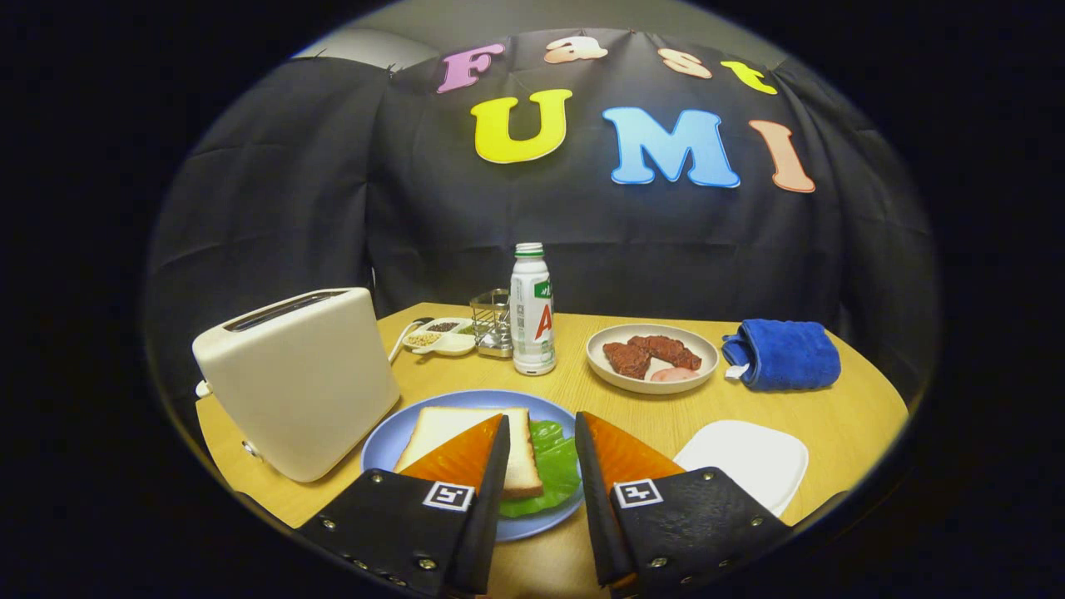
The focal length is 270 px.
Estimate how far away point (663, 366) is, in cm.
37.6
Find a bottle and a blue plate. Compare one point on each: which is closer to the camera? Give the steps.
Bottle: at (532, 311), depth ~ 36.6 cm
Blue plate: at (390, 432), depth ~ 22.2 cm
Comparison: 22.2 < 36.6
Closer to the camera: blue plate
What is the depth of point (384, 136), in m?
0.744
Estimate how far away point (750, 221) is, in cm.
53.0
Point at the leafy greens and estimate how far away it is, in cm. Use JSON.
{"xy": [553, 466], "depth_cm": 18.5}
